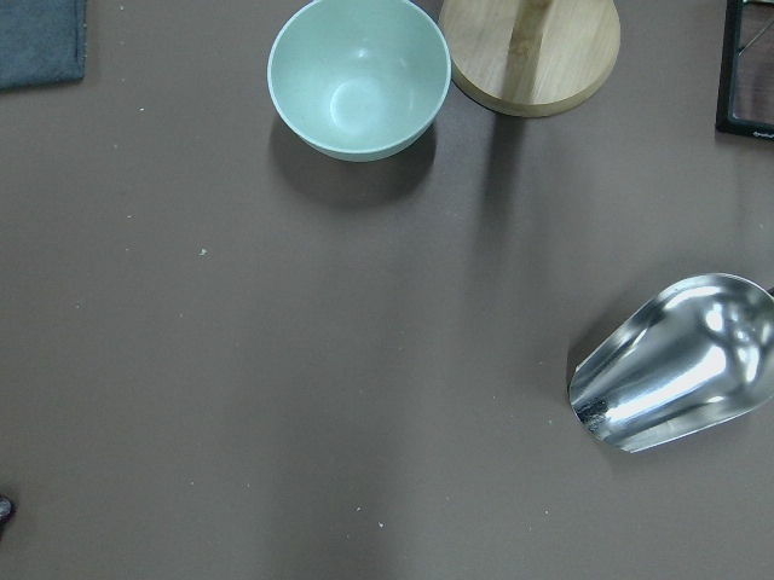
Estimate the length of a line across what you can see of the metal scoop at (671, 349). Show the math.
Actual size ≈ 9.3 cm
Opposite edges: (653, 298), (700, 429)
Size in pixels = √((700 - 653)² + (429 - 298)²) = 139 px
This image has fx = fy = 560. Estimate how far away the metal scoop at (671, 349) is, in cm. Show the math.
Depth = focal length · actual size / size in pixels = 560 · 9.3 / 139 = 37.5 cm
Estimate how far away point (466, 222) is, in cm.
44.3
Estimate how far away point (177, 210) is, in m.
0.45
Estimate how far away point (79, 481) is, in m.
0.41
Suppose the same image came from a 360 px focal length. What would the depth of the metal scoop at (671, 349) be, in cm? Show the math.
Depth = focal length · actual size / size in pixels = 360 · 9.3 / 139 = 24.1 cm
